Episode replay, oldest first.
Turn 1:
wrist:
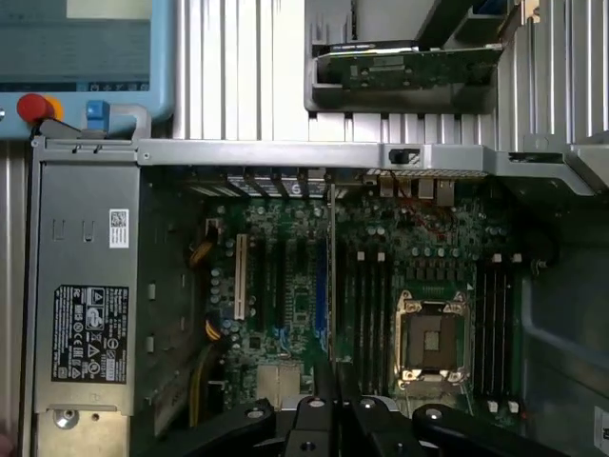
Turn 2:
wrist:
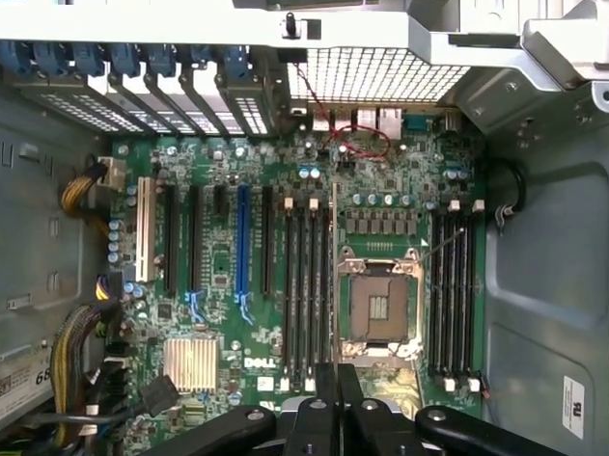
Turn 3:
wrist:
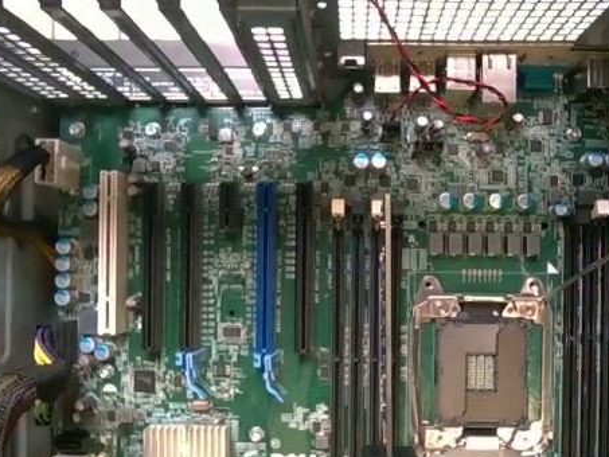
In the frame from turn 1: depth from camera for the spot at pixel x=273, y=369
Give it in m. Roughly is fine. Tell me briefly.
0.38m or so.

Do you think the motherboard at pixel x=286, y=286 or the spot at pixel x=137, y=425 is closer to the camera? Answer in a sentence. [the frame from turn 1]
The spot at pixel x=137, y=425 is closer to the camera.

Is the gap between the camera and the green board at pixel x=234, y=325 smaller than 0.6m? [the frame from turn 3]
yep

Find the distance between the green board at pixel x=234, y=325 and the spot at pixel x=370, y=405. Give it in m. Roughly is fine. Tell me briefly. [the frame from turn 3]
roughly 0.08m

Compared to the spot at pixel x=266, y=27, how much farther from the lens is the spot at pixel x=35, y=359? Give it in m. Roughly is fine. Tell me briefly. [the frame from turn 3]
By about 0.06m.

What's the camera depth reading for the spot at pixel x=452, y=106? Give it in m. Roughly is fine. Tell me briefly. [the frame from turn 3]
Maybe 0.29m.

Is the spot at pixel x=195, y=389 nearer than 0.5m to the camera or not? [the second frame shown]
yep

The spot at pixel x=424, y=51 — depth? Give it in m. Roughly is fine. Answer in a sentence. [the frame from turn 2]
I'd say 0.19m.

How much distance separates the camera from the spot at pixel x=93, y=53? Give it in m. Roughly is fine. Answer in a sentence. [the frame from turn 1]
The spot at pixel x=93, y=53 sits about 0.38m away.

